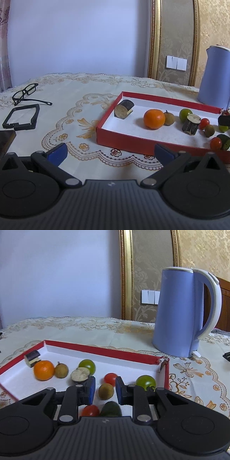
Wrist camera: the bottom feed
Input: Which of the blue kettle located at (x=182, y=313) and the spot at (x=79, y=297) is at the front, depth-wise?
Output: blue kettle located at (x=182, y=313)
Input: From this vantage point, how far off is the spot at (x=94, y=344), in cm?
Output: 38.4
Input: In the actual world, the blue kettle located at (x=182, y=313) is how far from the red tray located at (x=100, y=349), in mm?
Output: 217
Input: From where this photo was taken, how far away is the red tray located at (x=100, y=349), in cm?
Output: 29.3
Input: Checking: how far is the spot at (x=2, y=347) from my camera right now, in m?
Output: 0.367
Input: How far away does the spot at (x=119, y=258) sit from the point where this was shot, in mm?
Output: 782
